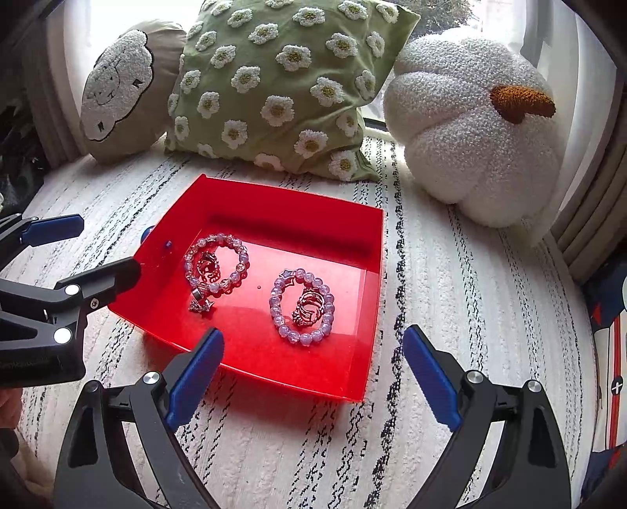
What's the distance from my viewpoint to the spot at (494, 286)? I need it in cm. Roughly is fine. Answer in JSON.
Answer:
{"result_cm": 24}
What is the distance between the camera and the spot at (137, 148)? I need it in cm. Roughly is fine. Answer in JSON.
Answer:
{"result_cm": 37}
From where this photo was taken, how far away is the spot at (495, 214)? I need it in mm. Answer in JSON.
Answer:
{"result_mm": 269}
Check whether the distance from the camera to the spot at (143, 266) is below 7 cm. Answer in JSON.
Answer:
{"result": false}
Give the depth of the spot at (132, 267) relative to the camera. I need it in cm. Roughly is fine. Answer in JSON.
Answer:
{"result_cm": 10}
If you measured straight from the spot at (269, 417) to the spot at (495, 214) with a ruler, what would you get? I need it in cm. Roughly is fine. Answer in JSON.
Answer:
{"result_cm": 37}
